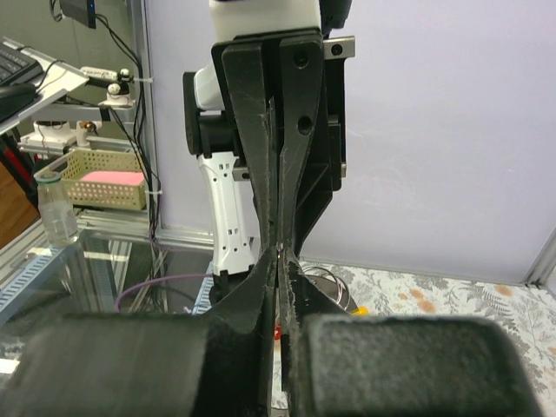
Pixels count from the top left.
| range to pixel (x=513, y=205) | 816 millimetres |
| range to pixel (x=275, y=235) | 174 millimetres |
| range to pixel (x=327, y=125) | 199 millimetres |
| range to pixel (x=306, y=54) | 167 millimetres |
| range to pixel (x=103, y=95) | 1832 millimetres |
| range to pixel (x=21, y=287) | 660 millimetres |
